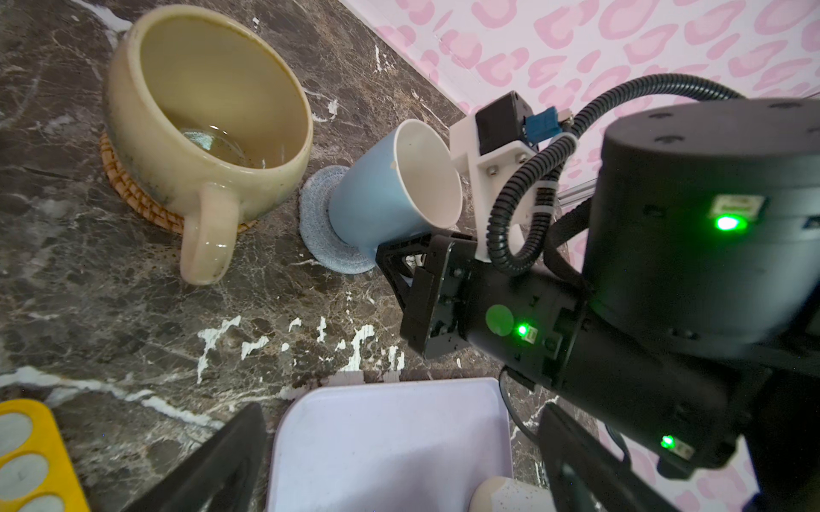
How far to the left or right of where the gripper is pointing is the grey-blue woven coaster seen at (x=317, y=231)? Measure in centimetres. left by 7.2
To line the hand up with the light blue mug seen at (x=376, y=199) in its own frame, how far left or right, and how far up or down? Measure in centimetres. left by 1.4, up by 2.7
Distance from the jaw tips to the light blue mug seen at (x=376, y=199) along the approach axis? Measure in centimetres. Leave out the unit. 14.4
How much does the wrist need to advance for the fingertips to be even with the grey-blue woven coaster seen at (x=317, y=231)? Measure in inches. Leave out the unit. 7.3
